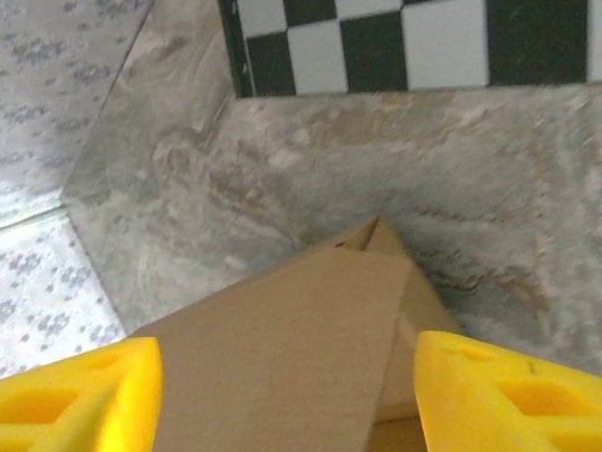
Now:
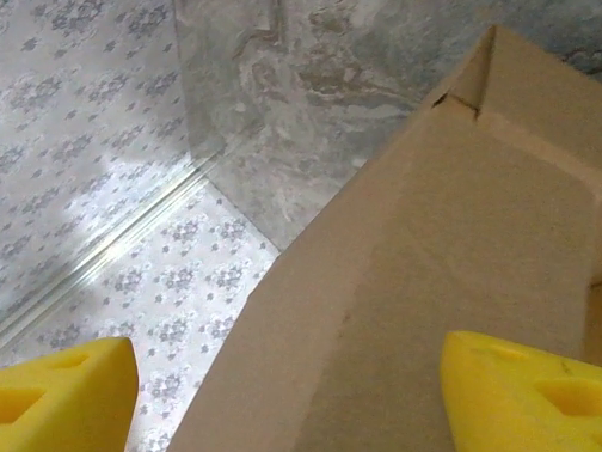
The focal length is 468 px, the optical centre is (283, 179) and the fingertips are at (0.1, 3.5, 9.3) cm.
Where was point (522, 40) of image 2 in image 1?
[390, 229]
